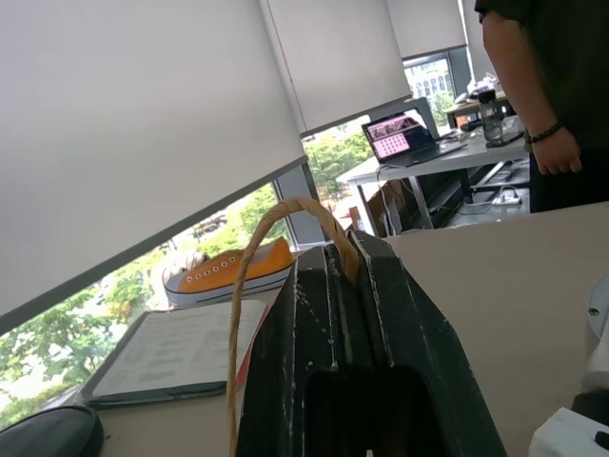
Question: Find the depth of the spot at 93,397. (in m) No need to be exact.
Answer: 0.49 m

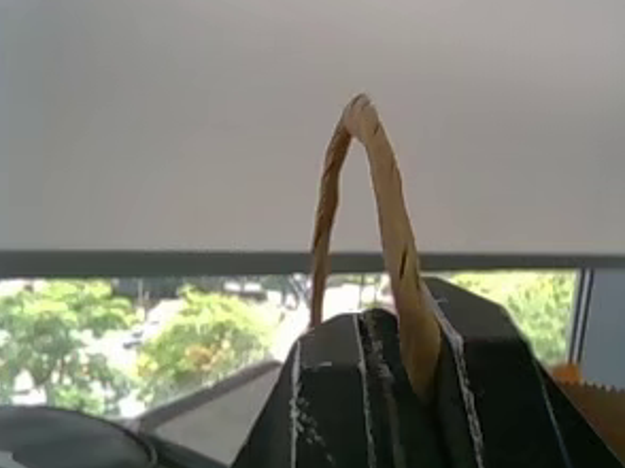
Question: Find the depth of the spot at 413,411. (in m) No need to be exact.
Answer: 0.07 m

